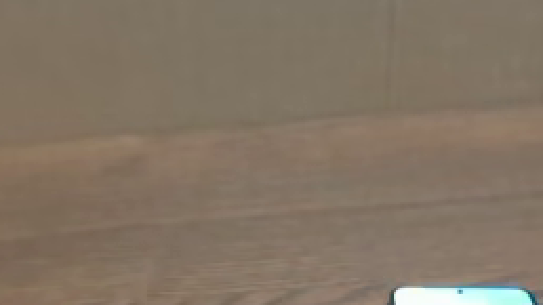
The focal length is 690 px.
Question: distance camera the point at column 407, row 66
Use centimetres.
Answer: The distance between the lens and the point at column 407, row 66 is 59.2 cm.

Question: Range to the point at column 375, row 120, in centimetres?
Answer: The camera is separated from the point at column 375, row 120 by 59.8 cm.

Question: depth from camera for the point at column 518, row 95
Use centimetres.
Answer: From the lens, the point at column 518, row 95 is about 61.5 cm away.

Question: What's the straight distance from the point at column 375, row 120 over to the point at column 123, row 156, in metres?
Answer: As the crow flies, the point at column 375, row 120 to the point at column 123, row 156 is 0.216 m.

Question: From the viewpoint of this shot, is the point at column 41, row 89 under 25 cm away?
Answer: No

